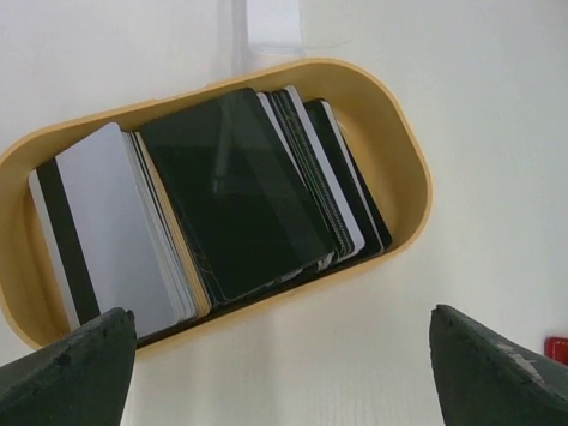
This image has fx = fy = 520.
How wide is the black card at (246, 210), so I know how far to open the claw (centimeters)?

~5.4 centimeters

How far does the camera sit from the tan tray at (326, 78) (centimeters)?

~25.4 centimeters

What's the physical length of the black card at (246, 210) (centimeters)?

~8.6 centimeters

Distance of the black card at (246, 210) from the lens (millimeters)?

~222 millimeters

